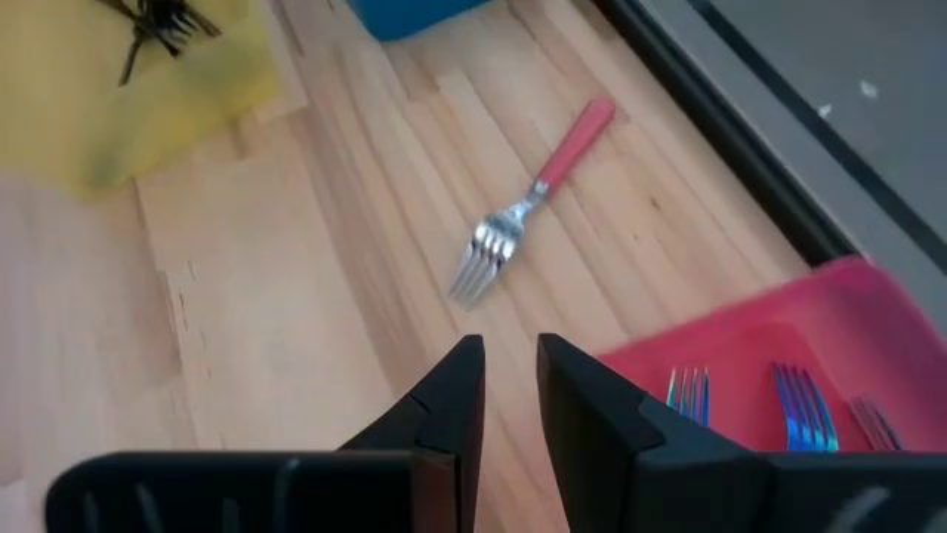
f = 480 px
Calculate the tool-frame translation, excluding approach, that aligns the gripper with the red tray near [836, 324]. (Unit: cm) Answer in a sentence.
Aligning the claw with the red tray near [836, 324] in the end effector's frame takes 20.0 centimeters to the right and 7.1 centimeters down.
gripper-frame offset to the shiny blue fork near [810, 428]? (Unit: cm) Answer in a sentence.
In the end effector's own frame, reaching the shiny blue fork near [810, 428] takes a move of 17.2 centimeters to the right, 11.5 centimeters down and 11.4 centimeters forward.
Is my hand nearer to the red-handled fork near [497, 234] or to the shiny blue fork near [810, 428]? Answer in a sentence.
The red-handled fork is the closer one.
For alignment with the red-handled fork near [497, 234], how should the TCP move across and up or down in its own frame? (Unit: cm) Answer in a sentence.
The gripper should go 0.6 centimeters to the right and 2.9 centimeters down.
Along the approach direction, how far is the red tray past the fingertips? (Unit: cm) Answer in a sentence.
It's 15.0 centimeters.
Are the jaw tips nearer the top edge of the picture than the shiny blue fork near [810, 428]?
Yes.
